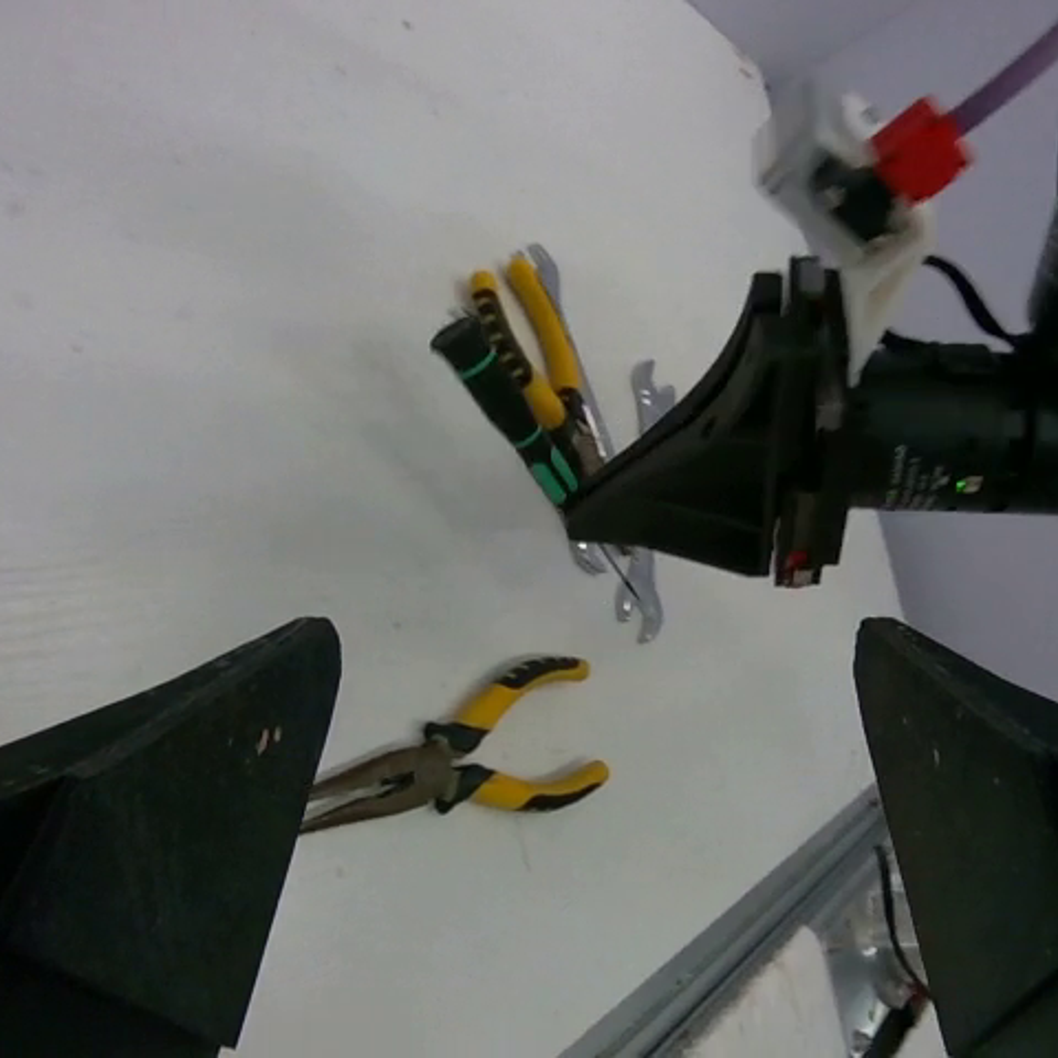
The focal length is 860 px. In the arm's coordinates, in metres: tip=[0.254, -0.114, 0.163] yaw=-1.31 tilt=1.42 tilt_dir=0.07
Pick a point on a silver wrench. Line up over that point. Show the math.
Silver wrench: at (629, 607)
Going straight down, the gripper lands at: (132, 757)
Error right in the image ≈ 0.234 m
Error up in the image ≈ 0.117 m
Image right, in the arm's axes = (cos(yaw), sin(yaw)) = (cos(-1.31), sin(-1.31)) = (0.258, -0.966)
Image up, in the arm's axes = (-sin(yaw), cos(yaw)) = (0.966, 0.258)
Move = error right × image right + error up × image up = 0.234 × (0.258, -0.966) + 0.117 × (0.966, 0.258) = (0.173, -0.196) m
Target = tip + move = (0.254, -0.114) + (0.173, -0.196) = (0.427, -0.310) m
Distance to move = √(0.173² + (-0.196)²) = 0.261 m
Lined up before the move (within 0.02 m)? 0.261 ≥ 0.02, so no
